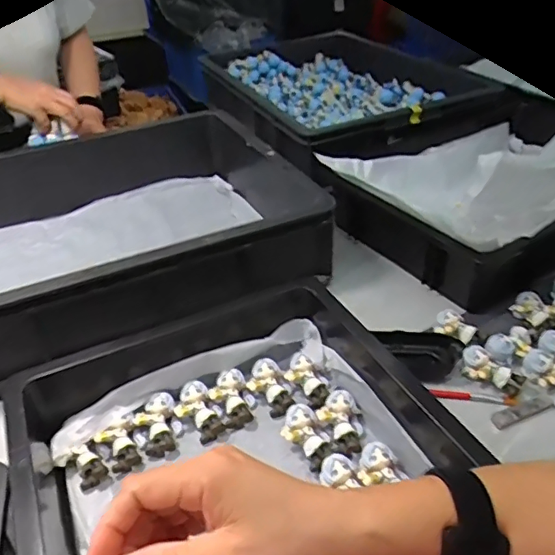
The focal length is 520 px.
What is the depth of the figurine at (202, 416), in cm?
50.1
